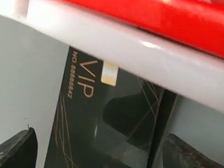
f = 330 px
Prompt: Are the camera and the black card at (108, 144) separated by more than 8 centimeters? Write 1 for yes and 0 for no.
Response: 1

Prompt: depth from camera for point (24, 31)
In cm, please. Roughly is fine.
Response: 14 centimeters

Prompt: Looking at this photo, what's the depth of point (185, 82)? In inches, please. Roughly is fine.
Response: 3 inches

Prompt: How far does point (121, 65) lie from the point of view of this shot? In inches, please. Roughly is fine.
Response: 3 inches

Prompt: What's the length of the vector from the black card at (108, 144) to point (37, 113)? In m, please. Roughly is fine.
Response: 0.04 meters

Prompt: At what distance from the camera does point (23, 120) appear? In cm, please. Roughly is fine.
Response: 15 centimeters

